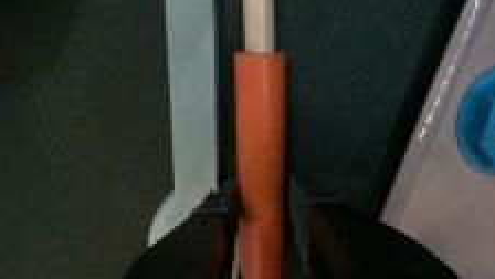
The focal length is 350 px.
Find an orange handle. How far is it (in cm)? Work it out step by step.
Position in the image: (259, 76)
Edge pixels: (237, 172), (283, 172)
Apparent size = 283 - 237 = 46 px
Actual size ≈ 1.9 cm
Depth = focal length · actual size / apparent size = 350 · 1.9 / 46 = 14.5 cm
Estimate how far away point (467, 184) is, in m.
0.153
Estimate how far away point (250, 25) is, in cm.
13.2
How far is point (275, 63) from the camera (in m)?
0.133
